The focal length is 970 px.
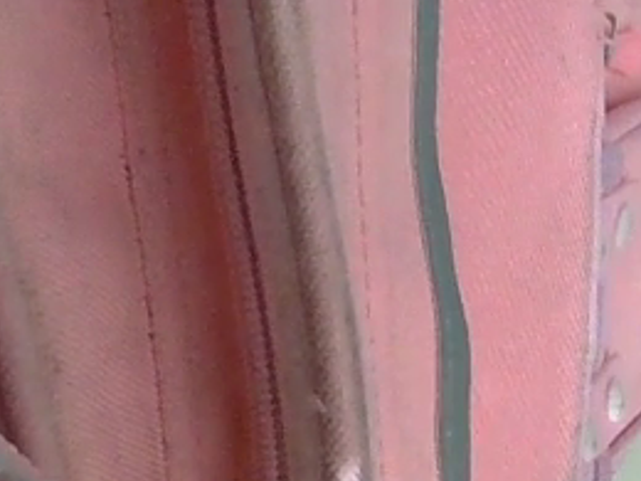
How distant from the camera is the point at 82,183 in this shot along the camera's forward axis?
11.0 cm

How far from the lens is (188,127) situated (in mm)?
117

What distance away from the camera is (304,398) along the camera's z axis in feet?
0.38

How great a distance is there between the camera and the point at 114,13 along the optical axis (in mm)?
116

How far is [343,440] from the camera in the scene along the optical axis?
0.12m

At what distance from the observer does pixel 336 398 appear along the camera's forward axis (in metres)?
0.12

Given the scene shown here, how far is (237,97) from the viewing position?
0.12 meters

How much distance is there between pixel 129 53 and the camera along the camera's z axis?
116mm
